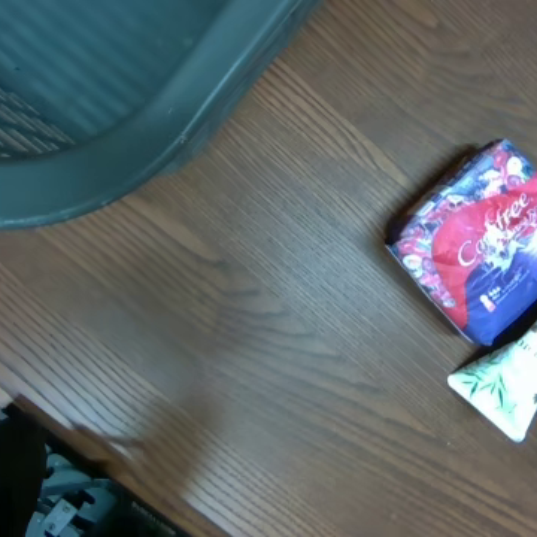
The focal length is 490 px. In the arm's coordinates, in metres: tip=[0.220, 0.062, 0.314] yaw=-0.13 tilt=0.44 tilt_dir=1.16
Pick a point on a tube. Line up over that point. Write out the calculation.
Tube: pixel (504, 382)
Spot straight below the gripper: (239, 297)
Gap right in the picture ≈ 0.219 m
Gap up in the picture ≈ -0.068 m
Picture right, in the arm's axes = (cos(yaw), sin(yaw)) = (cos(-0.13), sin(-0.13)) = (0.992, -0.130)
Picture up, in the arm's axes = (-sin(yaw), cos(yaw)) = (0.130, 0.992)
Move = gap right × picture right + gap up × picture up = 0.219 × (0.992, -0.130) + (-0.068) × (0.130, 0.992) = (0.208, -0.096) m
New position = tip + move = (0.220, 0.062) + (0.208, -0.096) = (0.428, -0.034) m
Distance to move = √(0.208² + (-0.096)²) = 0.229 m
Lined up already (within 0.02 m)? 0.229 ≥ 0.02, so no
